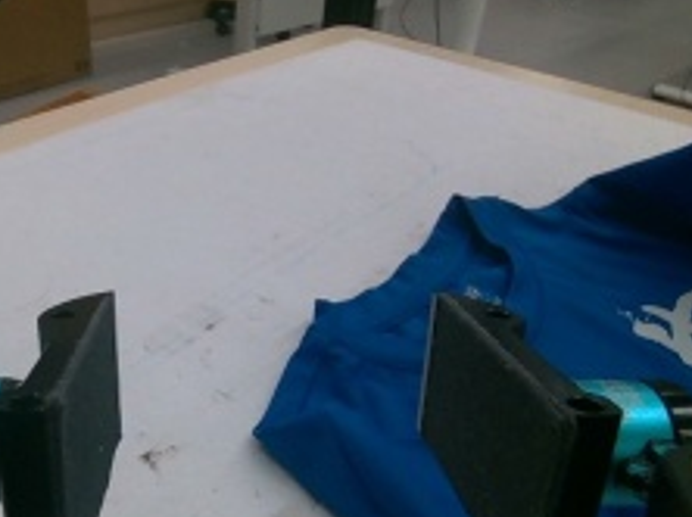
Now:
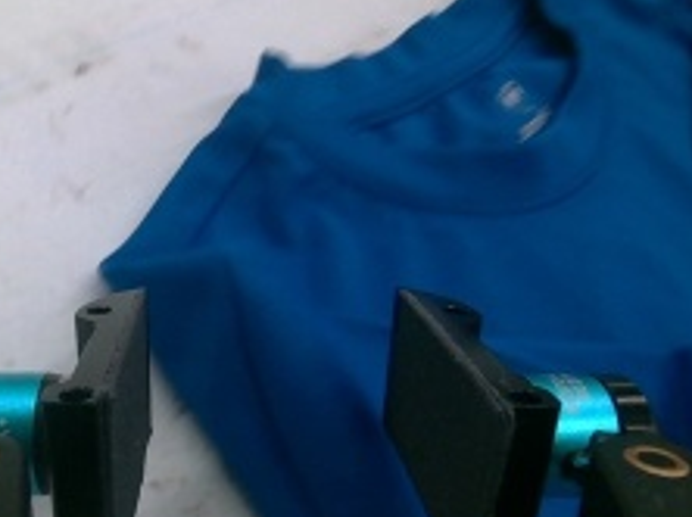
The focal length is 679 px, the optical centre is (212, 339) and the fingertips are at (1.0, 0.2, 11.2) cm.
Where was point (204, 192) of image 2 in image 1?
[300, 383]
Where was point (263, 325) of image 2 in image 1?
[353, 449]
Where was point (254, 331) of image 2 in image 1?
[348, 453]
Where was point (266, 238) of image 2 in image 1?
[341, 403]
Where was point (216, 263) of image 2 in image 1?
[319, 414]
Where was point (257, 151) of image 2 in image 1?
[325, 355]
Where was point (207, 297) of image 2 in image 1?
[319, 433]
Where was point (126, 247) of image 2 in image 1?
[264, 419]
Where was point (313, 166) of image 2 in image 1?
[359, 359]
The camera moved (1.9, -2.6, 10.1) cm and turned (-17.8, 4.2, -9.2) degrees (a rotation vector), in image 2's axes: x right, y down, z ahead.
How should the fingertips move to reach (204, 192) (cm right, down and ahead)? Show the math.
In image 1: (300, 383)
Lens distortion: small
With the camera's turn undone = (300, 383) rotated by (17.8, -4.2, 9.2) degrees = (260, 180)
Shift in x = 260 - 204 = 56 px
Pixels from centre = 260 - 212 = 48 px
Depth = (focal length * move right - pixels from centre * move ahead) / shift = (679 * 1.9 - 48 * 10.1) / 56 = (1290.1 - 484.8) / 56 = 805.3 / 56 = 14.4 cm
Right of the camera = (x - centre x) * depth / focal length = (204 - 212) * 14.4 / 679 = -0.2 cm
Down from the camera = (y - centre y) * depth / focal length = (192 - 339) * 14.4 / 679 = -3.1 cm
Offset = (right, down, depth) - fingertips = (-0.2, -3.1, 14.4) - (1.0, 0.2, 11.2) = (-1.2, -3.3, 3.2) cm
Would the fingertips close on that exact spot? no
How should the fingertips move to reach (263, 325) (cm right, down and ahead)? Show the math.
In image 1: (353, 449)
Lens distortion: small
With the camera's turn undone = (353, 449) rotated by (17.8, -4.2, 9.2) degrees = (299, 254)
Shift in y = 254 - 325 = -71 px
Pixels from centre = 254 - 339 = -85 px
Depth = (focal length * move down - pixels from centre * move ahead) / shift = (679 * (-2.6) - (-85) * 10.1) / (-71) = (-1765.4 - (-858.5)) / (-71) = -906.9 / (-71) = 12.8 cm
Right of the camera = (x - centre x) * depth / focal length = (263 - 212) * 12.8 / 679 = 1.0 cm
Down from the camera = (y - centre y) * depth / focal length = (325 - 339) * 12.8 / 679 = -0.3 cm
Offset = (right, down, depth) - fingertips = (1.0, -0.3, 12.8) - (1.0, 0.2, 11.2) = (0.0, -0.5, 1.6) cm
Would the fingertips close on that exact spot? no
